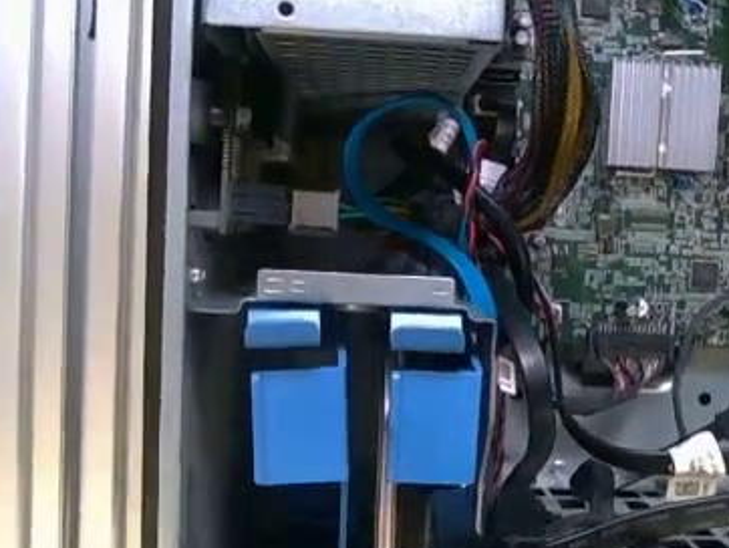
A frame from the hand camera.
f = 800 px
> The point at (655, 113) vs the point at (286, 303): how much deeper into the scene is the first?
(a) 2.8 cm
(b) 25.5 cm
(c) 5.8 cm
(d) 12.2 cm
(d) 12.2 cm
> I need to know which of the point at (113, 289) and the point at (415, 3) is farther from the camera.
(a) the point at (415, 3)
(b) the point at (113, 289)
(b) the point at (113, 289)
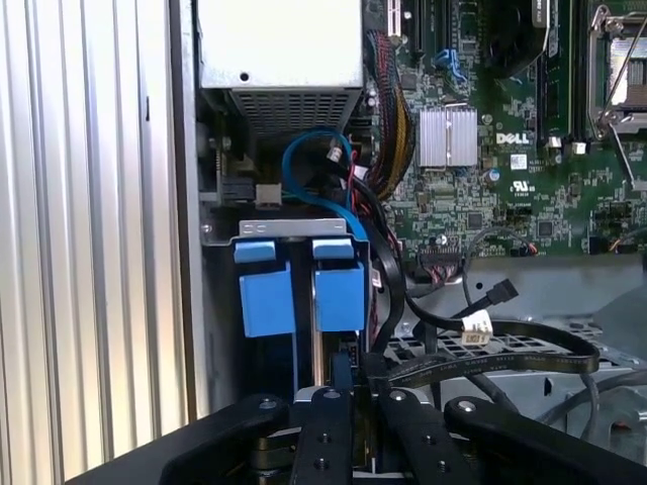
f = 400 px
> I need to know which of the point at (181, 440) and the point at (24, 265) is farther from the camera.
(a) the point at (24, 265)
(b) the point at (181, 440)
(a) the point at (24, 265)
